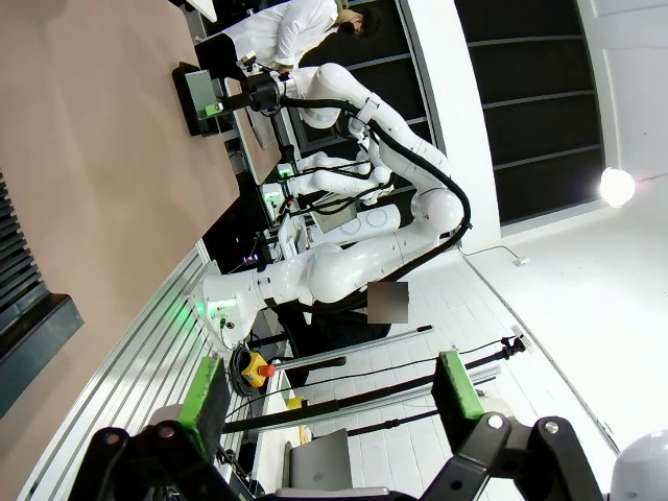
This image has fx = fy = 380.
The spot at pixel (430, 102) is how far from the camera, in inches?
roughly 171.5 inches
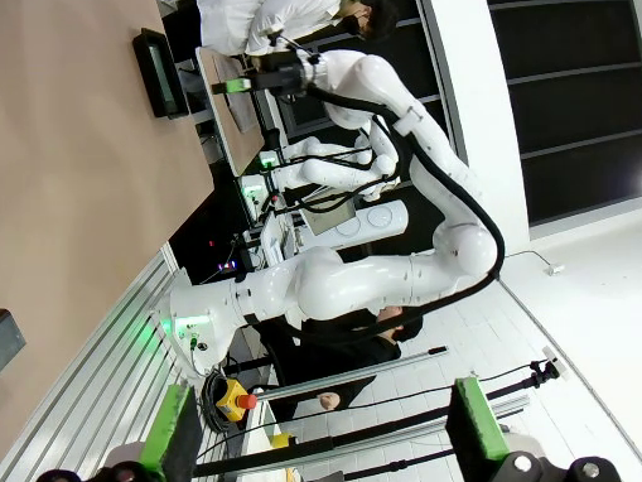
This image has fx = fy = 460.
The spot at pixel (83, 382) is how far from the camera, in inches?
roughly 23.4 inches
